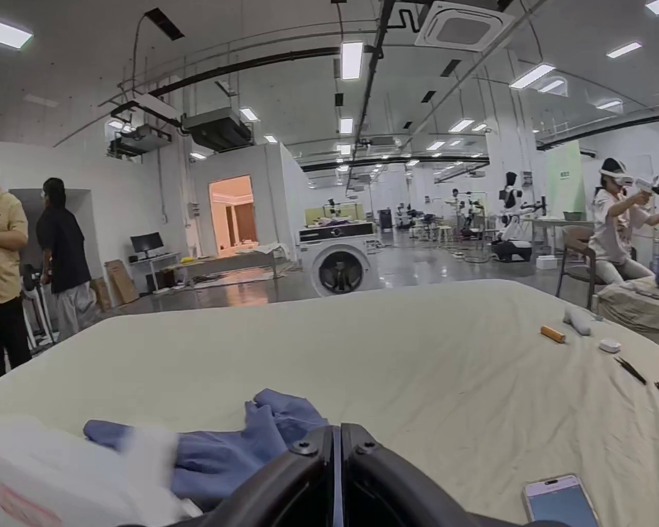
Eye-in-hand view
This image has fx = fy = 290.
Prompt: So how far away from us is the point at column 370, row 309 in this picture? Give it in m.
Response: 0.932 metres

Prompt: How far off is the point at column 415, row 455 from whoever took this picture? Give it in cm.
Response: 30.4 centimetres

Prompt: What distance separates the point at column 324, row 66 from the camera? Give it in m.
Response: 6.963 metres

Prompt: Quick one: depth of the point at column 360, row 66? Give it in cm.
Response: 408.9 centimetres

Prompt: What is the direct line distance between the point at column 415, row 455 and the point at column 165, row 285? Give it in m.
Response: 6.618 metres

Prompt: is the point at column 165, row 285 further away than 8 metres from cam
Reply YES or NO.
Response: NO

